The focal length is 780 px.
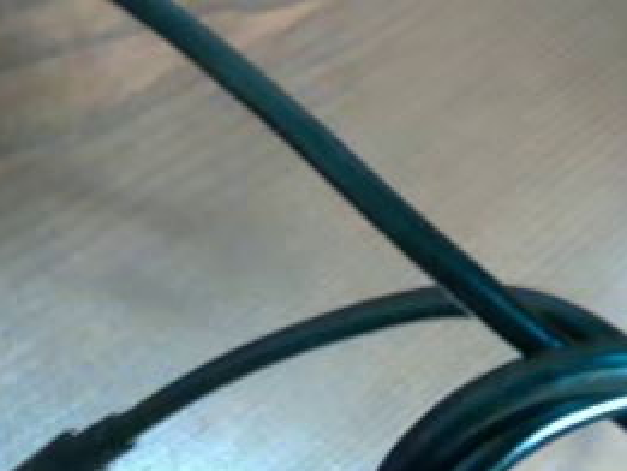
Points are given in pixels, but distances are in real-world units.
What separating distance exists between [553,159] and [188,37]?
14.5cm

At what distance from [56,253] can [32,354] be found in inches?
1.06

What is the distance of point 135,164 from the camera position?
22.2cm

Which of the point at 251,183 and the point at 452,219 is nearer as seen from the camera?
the point at 251,183

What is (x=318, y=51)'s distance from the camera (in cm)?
25.0

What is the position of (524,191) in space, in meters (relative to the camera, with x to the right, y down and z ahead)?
(0.079, -0.016, 0.285)

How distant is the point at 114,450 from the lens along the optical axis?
0.700 feet

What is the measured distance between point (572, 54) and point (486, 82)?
0.047 meters

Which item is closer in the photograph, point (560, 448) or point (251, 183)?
point (251, 183)

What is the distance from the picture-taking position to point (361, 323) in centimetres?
25.0

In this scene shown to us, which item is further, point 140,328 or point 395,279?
point 395,279

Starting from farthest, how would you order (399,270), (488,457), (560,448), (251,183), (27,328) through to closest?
(560,448) > (399,270) > (251,183) > (27,328) > (488,457)

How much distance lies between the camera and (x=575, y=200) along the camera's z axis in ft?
0.972

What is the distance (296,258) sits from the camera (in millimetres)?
242

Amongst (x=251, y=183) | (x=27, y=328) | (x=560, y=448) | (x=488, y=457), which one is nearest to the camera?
(x=488, y=457)

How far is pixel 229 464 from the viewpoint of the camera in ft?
0.747

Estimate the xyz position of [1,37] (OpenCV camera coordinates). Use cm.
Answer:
(-8.0, -5.1, 20.9)

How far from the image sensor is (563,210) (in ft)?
0.960

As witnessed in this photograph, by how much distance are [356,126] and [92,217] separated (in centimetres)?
8.9

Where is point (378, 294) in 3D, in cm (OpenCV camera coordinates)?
(2.2, 1.9, 25.4)

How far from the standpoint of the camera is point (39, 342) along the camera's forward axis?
20.7cm

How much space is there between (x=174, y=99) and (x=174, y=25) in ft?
0.069

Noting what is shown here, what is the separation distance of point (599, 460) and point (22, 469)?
20.8cm
